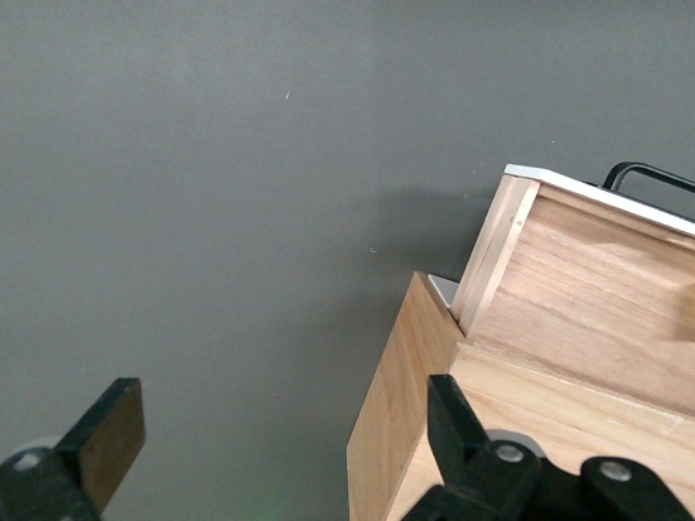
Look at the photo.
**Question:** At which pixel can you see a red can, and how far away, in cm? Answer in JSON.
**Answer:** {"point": null, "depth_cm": null}

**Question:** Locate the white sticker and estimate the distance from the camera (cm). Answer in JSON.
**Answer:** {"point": null, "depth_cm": null}

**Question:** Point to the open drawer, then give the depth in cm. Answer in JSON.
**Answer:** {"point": [598, 280], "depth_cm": 45.9}

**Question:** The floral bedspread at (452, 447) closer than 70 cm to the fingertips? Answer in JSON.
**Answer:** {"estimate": null}

